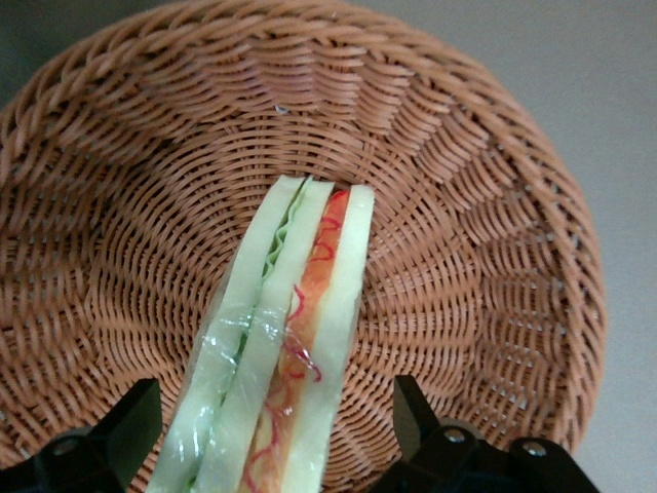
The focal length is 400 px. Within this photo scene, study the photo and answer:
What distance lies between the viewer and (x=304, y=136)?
19.5 centimetres

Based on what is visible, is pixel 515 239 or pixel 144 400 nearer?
pixel 144 400

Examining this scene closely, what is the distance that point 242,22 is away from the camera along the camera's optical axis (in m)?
0.145

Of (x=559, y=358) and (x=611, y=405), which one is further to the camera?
(x=611, y=405)

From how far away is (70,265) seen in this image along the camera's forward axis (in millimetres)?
210

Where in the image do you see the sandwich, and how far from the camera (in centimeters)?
[282, 348], 13.9 centimeters

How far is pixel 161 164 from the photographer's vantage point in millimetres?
201

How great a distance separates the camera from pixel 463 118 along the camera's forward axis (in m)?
0.157

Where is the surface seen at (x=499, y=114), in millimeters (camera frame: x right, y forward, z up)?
(64, 151, 52)

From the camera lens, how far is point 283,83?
17.6cm

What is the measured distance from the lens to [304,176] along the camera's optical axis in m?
0.196

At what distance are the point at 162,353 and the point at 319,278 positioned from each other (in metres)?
0.125

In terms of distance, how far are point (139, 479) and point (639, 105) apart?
331 millimetres

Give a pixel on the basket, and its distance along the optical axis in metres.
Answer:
(462, 205), 0.196 metres

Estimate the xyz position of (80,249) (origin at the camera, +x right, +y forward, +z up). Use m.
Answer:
(-0.134, 0.212, 0.001)

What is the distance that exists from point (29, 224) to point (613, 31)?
293 mm

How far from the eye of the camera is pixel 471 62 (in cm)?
14.7

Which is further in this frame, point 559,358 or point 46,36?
point 46,36

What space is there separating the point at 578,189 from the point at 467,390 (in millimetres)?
121
